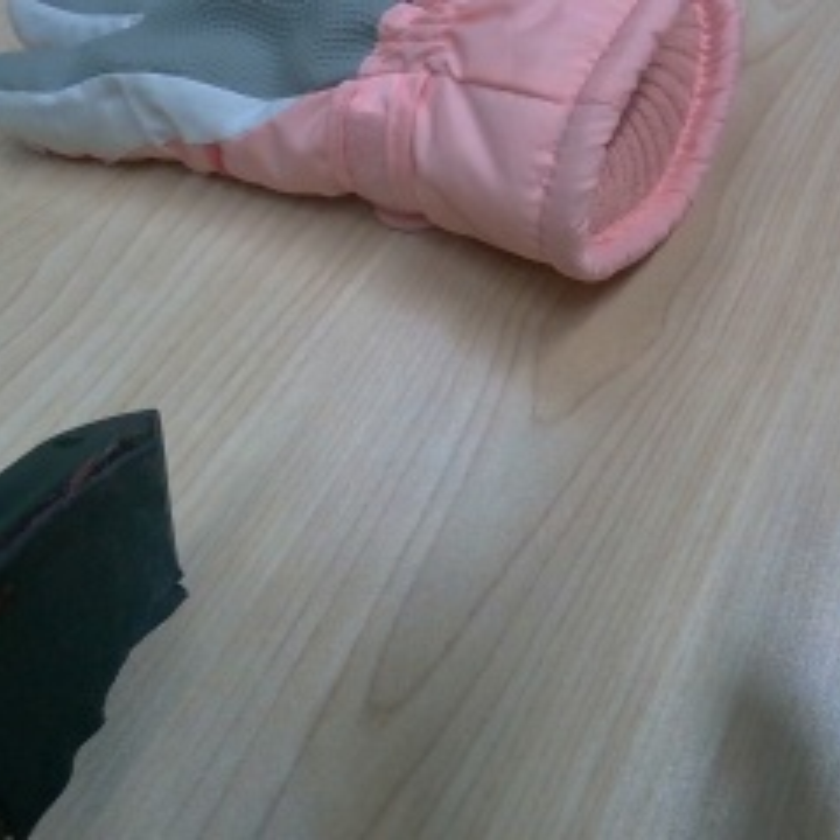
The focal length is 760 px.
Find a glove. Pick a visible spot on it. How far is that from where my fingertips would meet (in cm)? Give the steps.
Where the fingertips would meet: pixel (523, 471), depth: about 11.4 cm
Glove: pixel (512, 117), depth: about 13.8 cm
Forward = object depth - fingertip depth = 13.8 - 11.4 = 2.4 cm
Right of the fingertips: about 0.0 cm
Down from the fingertips: about -6.3 cm
Total distance = sqrt(forward^2 + right^2 + down^2) = sqrt(2.4^2 + 0.0^2 + (-6.3)^2) = 6.7 cm
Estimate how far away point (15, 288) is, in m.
0.18
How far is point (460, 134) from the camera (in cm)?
14.4
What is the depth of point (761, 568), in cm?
12.3
